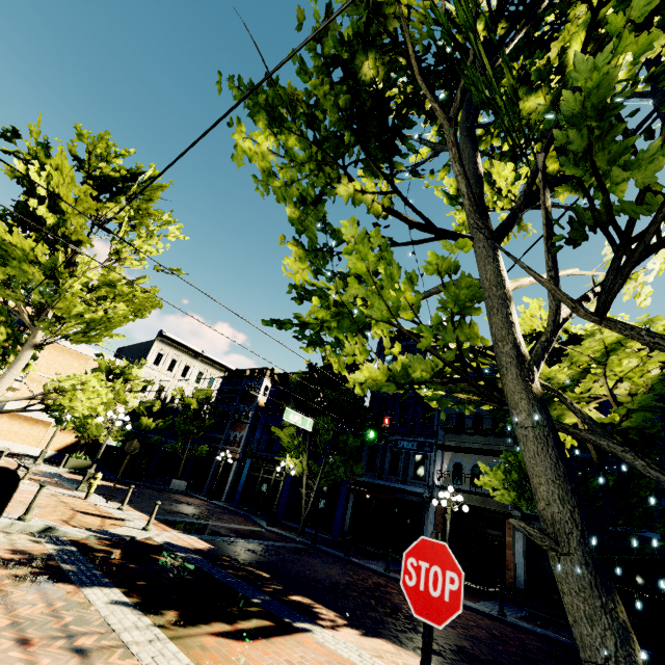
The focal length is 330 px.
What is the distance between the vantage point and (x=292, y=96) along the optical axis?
285 cm

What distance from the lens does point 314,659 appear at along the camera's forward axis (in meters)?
5.20

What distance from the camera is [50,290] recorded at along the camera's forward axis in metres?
8.55

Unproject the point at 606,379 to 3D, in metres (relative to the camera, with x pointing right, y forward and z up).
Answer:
(2.23, 2.71, -0.38)

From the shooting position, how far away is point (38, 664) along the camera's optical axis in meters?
3.58

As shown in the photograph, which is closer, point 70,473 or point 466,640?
point 466,640

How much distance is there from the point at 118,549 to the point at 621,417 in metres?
10.5

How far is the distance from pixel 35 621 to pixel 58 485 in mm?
13364

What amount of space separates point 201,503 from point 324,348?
13.7 metres

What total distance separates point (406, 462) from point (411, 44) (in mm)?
20294

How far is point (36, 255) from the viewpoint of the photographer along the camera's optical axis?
25.6 ft

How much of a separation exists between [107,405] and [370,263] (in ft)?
87.6

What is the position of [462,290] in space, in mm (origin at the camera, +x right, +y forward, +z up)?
(832, 2121, 268)

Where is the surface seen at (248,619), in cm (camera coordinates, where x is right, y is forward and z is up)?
(-152, 604, -522)

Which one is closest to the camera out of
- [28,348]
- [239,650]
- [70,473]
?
[239,650]

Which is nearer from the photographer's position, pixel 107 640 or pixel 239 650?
pixel 107 640

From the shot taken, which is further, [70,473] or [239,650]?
[70,473]

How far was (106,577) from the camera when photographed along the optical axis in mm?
6324

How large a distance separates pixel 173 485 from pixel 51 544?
2107 cm

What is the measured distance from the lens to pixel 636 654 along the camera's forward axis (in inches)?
54.2

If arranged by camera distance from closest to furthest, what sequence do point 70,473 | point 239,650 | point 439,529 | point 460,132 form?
point 460,132, point 239,650, point 439,529, point 70,473

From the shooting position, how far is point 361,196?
3.09 meters

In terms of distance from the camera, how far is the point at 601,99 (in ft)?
4.14
